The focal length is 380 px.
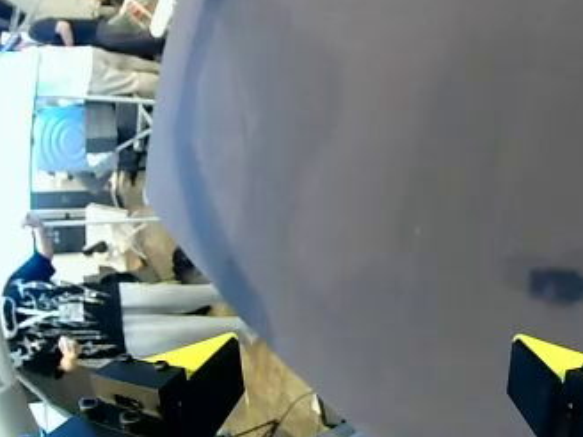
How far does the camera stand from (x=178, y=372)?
3.27 inches

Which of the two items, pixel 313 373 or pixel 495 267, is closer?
pixel 495 267

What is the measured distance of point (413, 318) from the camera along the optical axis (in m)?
0.31

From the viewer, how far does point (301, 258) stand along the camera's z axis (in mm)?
434

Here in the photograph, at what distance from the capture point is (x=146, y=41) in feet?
8.96

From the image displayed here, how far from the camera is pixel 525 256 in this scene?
0.23 m

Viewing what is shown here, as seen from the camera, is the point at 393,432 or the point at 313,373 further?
the point at 313,373

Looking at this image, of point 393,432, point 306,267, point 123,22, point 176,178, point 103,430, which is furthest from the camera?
point 123,22

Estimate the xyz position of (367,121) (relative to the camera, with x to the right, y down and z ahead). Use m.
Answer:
(0.070, -0.092, 0.341)

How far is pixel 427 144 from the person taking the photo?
0.29 m

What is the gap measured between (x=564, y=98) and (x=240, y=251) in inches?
18.22

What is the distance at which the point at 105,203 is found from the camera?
193.55 inches

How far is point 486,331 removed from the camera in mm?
253

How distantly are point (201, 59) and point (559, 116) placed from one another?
64.6cm

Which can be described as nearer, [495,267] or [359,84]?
[495,267]

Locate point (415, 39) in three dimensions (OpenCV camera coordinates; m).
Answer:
(0.103, -0.158, 0.289)

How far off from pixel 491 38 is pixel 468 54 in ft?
0.08

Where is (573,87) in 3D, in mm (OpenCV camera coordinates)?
(183, -89, 186)

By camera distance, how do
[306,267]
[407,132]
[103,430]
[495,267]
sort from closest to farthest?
[103,430] < [495,267] < [407,132] < [306,267]

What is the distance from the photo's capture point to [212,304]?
2.06 meters

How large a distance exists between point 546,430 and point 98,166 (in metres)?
3.29

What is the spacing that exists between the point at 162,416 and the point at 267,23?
1.695ft

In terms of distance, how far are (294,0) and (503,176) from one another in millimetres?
356
